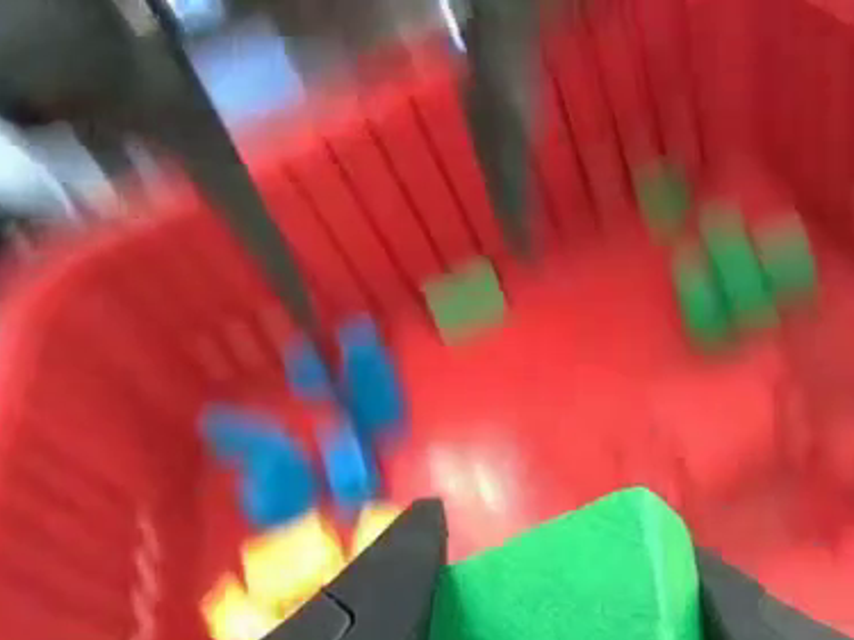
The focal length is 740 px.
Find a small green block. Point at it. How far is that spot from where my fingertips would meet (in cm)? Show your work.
Where the fingertips would meet: pixel (535, 529), depth: about 10.9 cm
Small green block: pixel (661, 185), depth: about 56.3 cm
Forward = object depth - fingertip depth = 56.3 - 10.9 = 45.4 cm
Right of the fingertips: about 14.0 cm
Down from the fingertips: about -18.4 cm
Straight-line distance = sqrt(forward^2 + right^2 + down^2) = sqrt(45.4^2 + 14.0^2 + (-18.4)^2) = 50.9 cm
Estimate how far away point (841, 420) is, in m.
0.454
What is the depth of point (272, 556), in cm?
51.6
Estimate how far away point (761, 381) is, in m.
0.485
